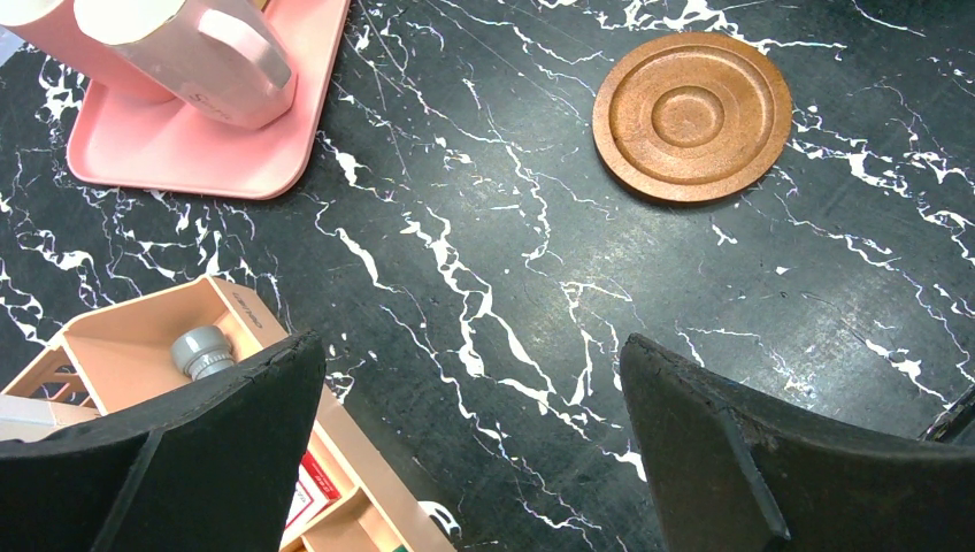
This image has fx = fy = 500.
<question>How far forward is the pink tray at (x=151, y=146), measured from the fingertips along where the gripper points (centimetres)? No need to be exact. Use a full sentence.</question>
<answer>Only counting the approach direction, the pink tray at (x=151, y=146) is forward of the fingertip plane by 25 cm.</answer>
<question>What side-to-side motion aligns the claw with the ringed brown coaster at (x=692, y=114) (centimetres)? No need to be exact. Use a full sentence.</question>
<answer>The horizontal offset in the image from the tool tip to the ringed brown coaster at (x=692, y=114) is 13 cm to the right.</answer>
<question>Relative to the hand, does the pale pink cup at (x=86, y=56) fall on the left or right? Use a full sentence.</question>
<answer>The side of the gripper that the pale pink cup at (x=86, y=56) is on is the left.</answer>
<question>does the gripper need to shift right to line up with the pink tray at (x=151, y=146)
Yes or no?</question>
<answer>no</answer>
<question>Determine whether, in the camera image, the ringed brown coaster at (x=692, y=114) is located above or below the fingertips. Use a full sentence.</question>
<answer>The ringed brown coaster at (x=692, y=114) appears above the fingertips in the camera image.</answer>
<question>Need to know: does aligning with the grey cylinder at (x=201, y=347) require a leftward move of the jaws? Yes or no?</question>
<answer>yes</answer>
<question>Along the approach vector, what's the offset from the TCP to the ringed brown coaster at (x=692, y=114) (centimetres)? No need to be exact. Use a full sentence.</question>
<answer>To be level with the ringed brown coaster at (x=692, y=114), the gripper must still advance 18 cm.</answer>
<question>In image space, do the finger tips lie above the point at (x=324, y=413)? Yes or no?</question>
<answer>Yes.</answer>
